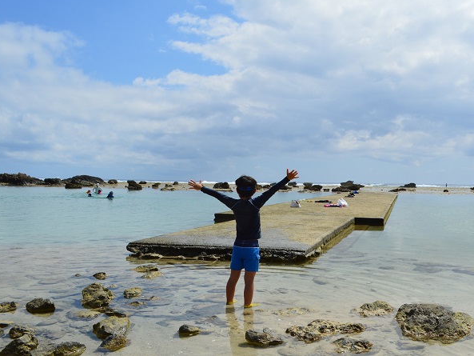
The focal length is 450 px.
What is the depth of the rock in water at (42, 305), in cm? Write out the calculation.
Edges: (25, 307), (55, 306)
True size ~ 39.2 cm
Size in pixels = sqrt((55 - 25)**2 + (307 - 306)**2) = 30 px
Depth = focal length * true size / size in pixels = 450 * 39.2 / 30 = 588.0 cm
